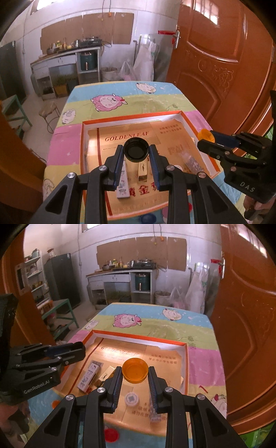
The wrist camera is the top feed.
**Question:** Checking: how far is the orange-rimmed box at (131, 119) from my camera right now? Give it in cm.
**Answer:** 29.0 cm.

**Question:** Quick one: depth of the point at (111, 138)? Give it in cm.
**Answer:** 25.8 cm.

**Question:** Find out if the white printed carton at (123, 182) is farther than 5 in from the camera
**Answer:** Yep.

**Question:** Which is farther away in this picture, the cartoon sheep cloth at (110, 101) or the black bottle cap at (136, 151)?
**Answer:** The cartoon sheep cloth.

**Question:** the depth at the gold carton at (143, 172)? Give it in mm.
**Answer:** 187 mm.

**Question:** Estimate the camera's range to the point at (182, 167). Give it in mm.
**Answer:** 217 mm.

